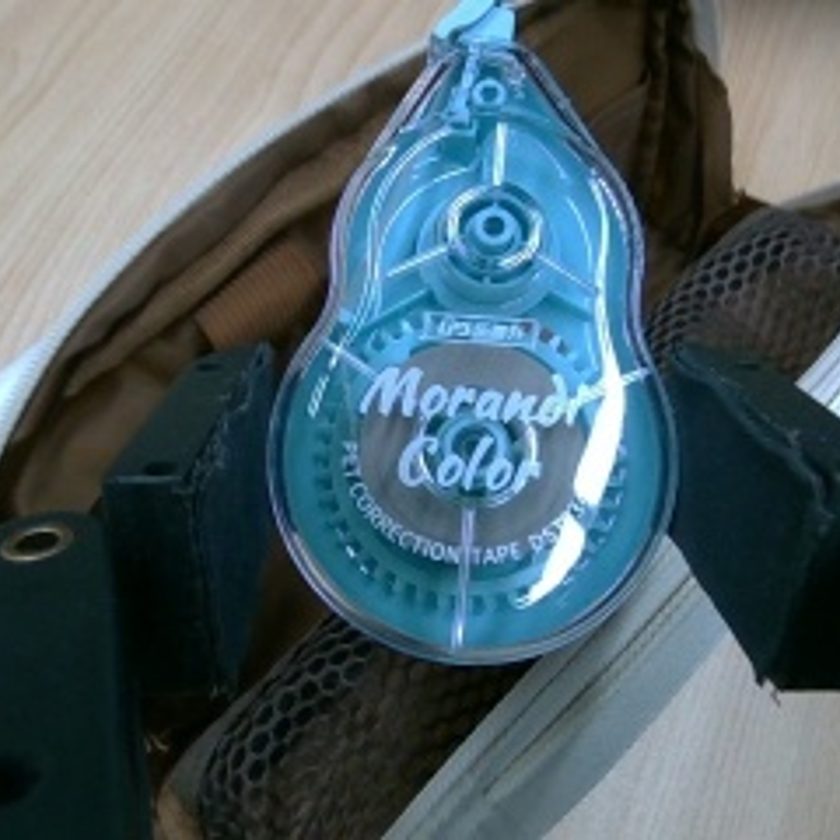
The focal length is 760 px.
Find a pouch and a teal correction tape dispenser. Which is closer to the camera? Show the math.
Pouch: at (820, 281), depth ≈ 16.9 cm
Teal correction tape dispenser: at (470, 449), depth ≈ 9.1 cm
Depths: 9.1 < 16.9
Closer to the camera: teal correction tape dispenser
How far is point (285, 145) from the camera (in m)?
0.139
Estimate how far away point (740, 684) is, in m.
0.201
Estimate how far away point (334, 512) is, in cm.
9.3
